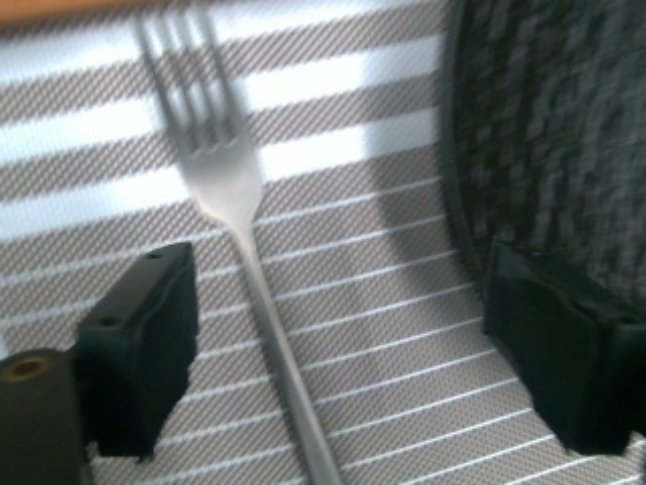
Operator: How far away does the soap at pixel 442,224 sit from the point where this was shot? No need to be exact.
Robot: The camera can't see the soap from here.
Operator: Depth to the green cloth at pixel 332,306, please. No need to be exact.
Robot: I don't see any green cloth in this image.
